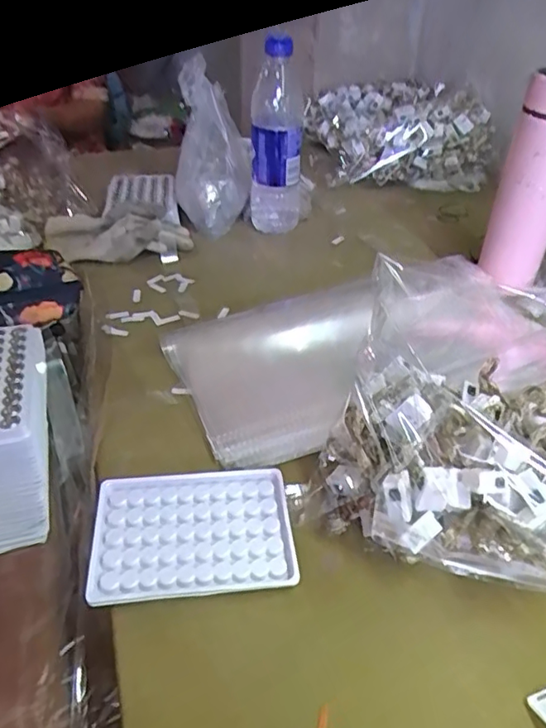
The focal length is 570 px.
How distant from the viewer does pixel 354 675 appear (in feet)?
1.06

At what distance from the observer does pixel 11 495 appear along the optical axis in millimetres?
393

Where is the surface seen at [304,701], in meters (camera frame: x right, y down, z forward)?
(0.017, 0.184, 0.314)

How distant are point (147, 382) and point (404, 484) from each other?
246 mm

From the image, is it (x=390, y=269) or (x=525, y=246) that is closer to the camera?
(x=390, y=269)

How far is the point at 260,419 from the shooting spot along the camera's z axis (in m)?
0.48

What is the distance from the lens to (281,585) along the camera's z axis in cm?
36.0

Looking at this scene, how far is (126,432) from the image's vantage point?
0.46 meters

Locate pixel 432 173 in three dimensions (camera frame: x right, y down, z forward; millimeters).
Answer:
(244, -292, 879)

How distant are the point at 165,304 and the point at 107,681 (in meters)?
0.37

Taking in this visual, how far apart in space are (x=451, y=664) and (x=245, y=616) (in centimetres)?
12.2

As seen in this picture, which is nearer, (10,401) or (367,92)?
(10,401)

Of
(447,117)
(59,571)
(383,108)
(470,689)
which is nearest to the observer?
(470,689)

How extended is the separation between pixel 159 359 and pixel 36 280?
0.12 m

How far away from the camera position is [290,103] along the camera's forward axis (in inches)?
26.34

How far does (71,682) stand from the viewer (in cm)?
35.3

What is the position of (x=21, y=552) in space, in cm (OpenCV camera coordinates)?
(-18.7, 14.0, 42.7)

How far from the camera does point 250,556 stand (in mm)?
374

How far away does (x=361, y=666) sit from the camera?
327 millimetres

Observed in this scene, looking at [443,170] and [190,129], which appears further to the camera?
[443,170]

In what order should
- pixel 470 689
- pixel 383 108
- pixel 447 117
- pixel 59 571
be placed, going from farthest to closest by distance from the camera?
pixel 383 108
pixel 447 117
pixel 59 571
pixel 470 689

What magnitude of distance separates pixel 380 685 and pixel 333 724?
3.3 cm

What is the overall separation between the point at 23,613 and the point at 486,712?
29.6cm
